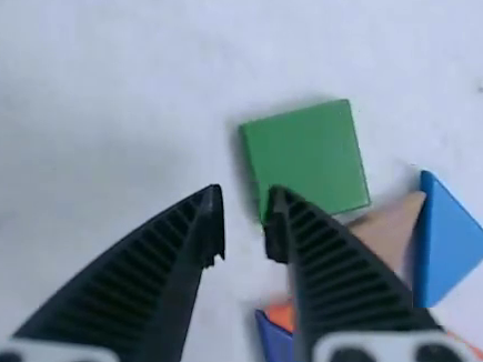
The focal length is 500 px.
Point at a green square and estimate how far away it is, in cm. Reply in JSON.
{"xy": [304, 151], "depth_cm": 16.7}
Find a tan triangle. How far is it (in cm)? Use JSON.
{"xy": [383, 229], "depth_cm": 17.2}
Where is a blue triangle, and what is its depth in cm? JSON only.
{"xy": [452, 241], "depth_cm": 17.2}
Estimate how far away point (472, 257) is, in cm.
17.4
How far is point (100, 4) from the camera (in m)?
0.168
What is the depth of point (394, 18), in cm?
17.6
